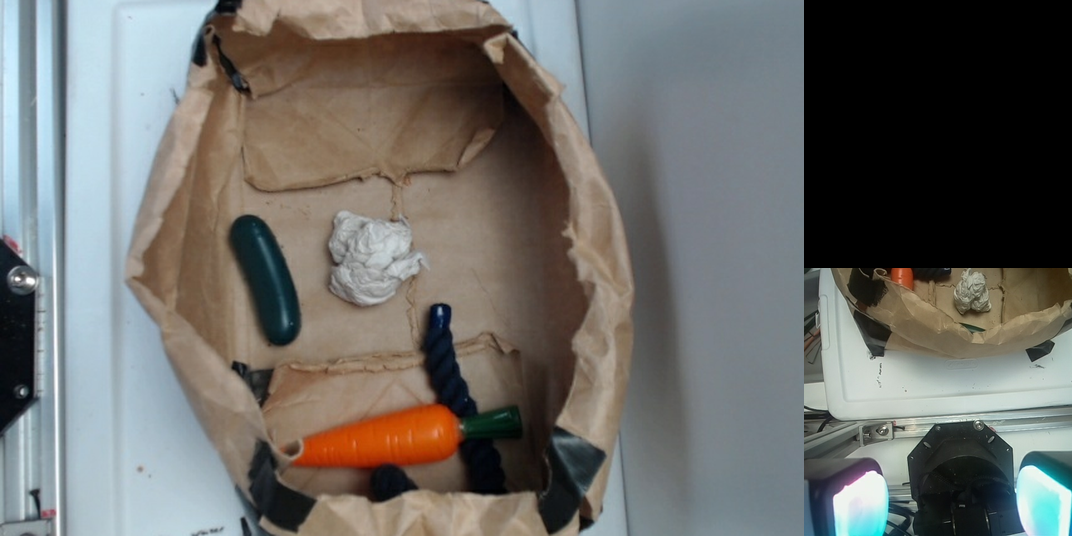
The distance from the camera to the aluminium rail at (1043, 418) is thirty centimetres.
The spot at pixel (901, 381) and the spot at pixel (887, 437) are ten centimetres apart.
Straight-line distance, the spot at pixel (870, 426) to the aluminium rail at (1043, 418): twenty-nine centimetres.
The spot at pixel (942, 399) and the spot at pixel (875, 317) sit about seventeen centimetres from each other.
The camera sees the spot at pixel (942, 399) at a depth of thirty-one centimetres.
Relative to the camera, the spot at pixel (901, 381) sits at a depth of thirty-one centimetres.
